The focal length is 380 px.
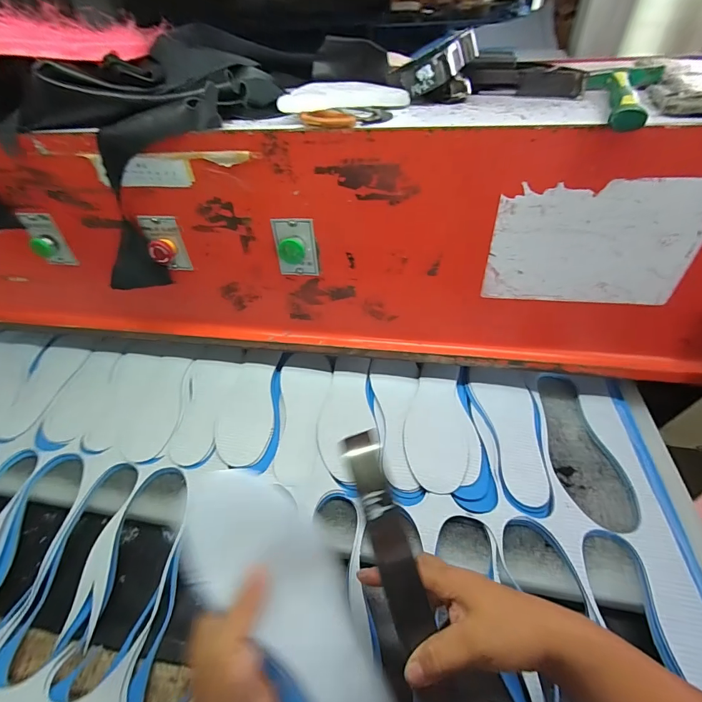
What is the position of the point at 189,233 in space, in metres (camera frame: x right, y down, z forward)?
(-0.246, -0.179, 0.573)

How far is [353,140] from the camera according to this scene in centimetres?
44.7

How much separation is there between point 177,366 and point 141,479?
236 mm

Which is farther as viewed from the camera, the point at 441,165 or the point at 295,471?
the point at 295,471

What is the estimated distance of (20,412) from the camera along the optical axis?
0.671 metres

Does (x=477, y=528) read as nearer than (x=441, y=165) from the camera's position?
No

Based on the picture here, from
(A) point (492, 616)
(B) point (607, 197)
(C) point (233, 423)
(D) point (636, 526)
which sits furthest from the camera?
(C) point (233, 423)

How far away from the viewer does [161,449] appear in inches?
23.91

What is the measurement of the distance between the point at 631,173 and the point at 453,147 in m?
0.197

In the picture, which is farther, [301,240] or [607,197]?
[301,240]

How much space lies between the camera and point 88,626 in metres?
0.450

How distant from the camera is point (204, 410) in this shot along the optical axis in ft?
2.146

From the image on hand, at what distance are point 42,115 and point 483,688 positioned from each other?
93.1 cm

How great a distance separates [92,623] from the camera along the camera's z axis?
0.453 m

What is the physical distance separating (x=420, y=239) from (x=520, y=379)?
317mm

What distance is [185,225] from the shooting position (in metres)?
0.564

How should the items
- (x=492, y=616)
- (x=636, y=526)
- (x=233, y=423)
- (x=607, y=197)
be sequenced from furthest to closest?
(x=233, y=423) > (x=636, y=526) > (x=607, y=197) > (x=492, y=616)

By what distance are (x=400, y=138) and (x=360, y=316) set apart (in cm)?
33.3

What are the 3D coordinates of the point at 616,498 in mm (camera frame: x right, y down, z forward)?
(369, 204, 522)

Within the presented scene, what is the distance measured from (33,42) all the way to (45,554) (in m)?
0.700

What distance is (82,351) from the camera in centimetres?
76.9

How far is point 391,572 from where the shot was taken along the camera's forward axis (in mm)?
293

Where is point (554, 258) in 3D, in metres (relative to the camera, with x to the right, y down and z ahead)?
(0.272, -0.123, 0.502)
